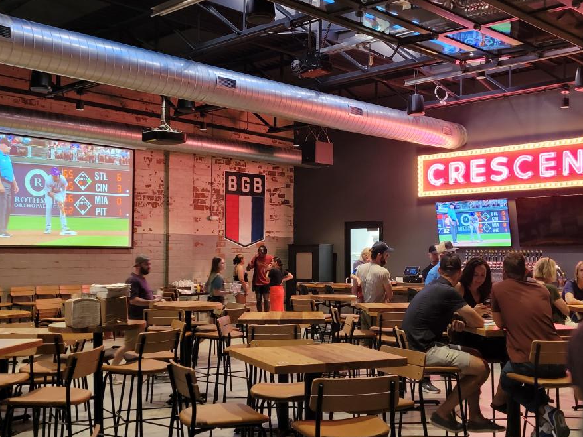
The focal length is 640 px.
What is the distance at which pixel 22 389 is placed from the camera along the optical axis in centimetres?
709

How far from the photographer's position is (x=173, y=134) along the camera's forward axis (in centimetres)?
912

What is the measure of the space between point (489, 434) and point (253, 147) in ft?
31.6

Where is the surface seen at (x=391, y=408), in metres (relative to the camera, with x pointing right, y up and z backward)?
(0.52, -0.99, -3.34)

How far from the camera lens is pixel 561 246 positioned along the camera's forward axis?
36.7 feet

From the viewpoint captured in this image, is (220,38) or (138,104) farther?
(138,104)

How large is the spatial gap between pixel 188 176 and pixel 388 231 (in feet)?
14.7

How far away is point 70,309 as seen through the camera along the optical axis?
16.2 ft

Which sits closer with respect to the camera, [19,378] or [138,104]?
[19,378]

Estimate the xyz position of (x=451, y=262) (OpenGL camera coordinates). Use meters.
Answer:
(1.21, -0.33, -4.81)

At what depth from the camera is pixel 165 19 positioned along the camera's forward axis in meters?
10.0

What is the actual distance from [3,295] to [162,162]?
4.11 meters

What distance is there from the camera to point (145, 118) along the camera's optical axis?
43.6 feet

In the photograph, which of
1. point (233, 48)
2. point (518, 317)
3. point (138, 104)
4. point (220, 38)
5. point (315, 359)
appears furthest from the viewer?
point (138, 104)

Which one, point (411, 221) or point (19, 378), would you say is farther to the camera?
point (411, 221)

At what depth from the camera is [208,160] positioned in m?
14.4

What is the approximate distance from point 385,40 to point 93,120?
5910 mm

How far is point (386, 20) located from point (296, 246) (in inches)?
342

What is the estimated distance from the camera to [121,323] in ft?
17.2

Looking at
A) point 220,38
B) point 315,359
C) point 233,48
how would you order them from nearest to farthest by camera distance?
1. point 315,359
2. point 220,38
3. point 233,48

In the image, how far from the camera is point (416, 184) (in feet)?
44.0

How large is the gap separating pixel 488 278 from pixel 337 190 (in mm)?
9176

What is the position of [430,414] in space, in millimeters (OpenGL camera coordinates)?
(1259, -1772, -5775)
